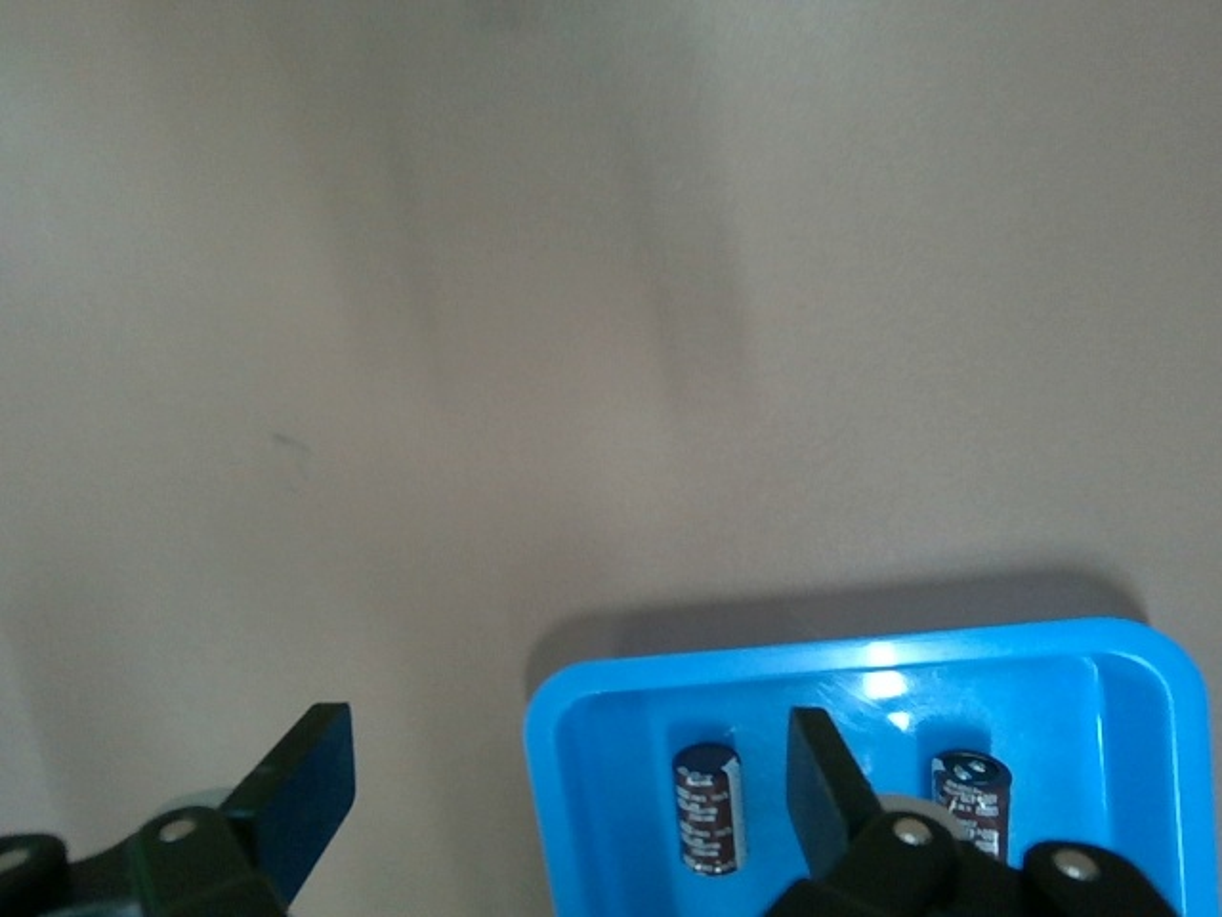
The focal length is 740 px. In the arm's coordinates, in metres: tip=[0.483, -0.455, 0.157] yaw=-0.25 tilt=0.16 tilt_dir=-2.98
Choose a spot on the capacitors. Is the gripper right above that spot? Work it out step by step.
Capacitors: pixel (707, 809)
Where the gripper would land: (649, 551)
Gap right in the image ≈ 0.026 m
Gap up in the image ≈ -0.102 m
Image right, in the arm's axes = (cos(yaw), sin(yaw)) = (cos(-0.25), sin(-0.25)) = (0.969, -0.247)
Image up, in the arm's axes = (-sin(yaw), cos(yaw)) = (0.247, 0.969)
Move = gap right × image right + gap up × image up = 0.026 × (0.969, -0.247) + (-0.102) × (0.247, 0.969) = (0.000, -0.105) m
Goal = tip + move = (0.483, -0.455) + (0.000, -0.105) = (0.483, -0.560) m
Distance to move = √(0.000² + (-0.105)²) = 0.105 m
Lined up (within 0.02 m)? 0.105 ≥ 0.02, so no
